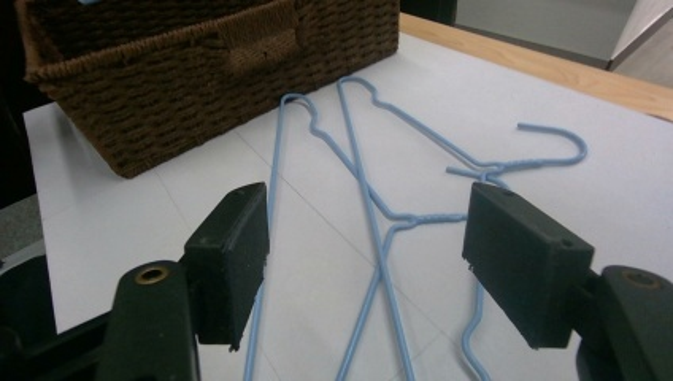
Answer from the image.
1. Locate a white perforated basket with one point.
Not visible
